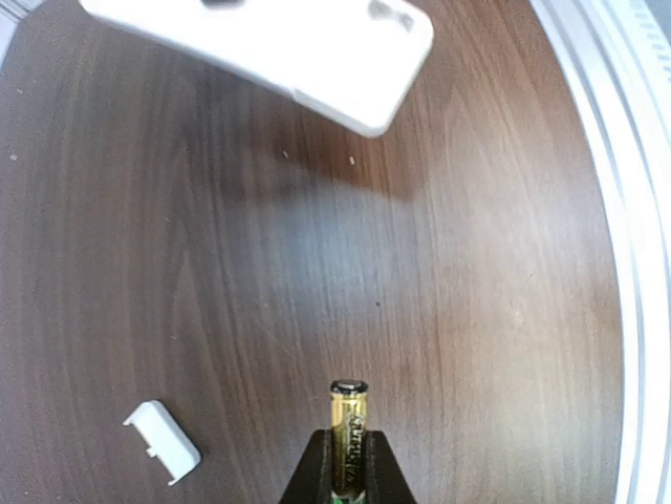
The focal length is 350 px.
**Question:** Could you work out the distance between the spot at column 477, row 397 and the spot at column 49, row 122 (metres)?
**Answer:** 0.452

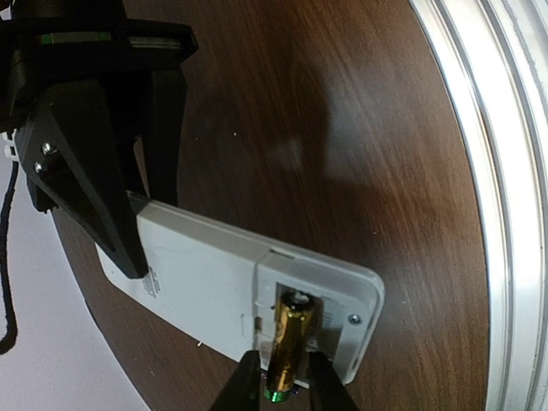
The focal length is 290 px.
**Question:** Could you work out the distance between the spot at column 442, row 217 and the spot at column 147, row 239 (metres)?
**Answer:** 0.166

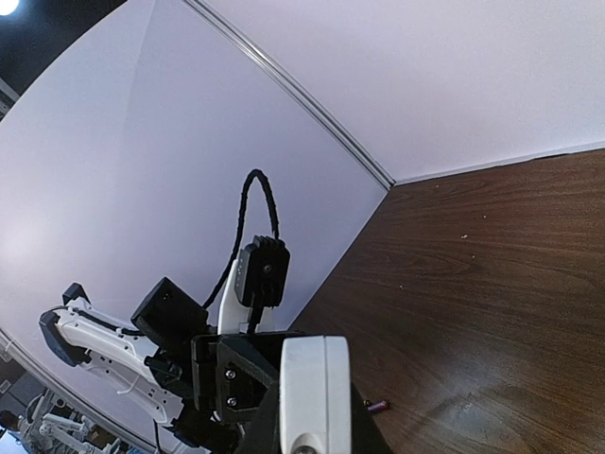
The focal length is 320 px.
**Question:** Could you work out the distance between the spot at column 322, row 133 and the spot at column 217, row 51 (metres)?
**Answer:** 0.377

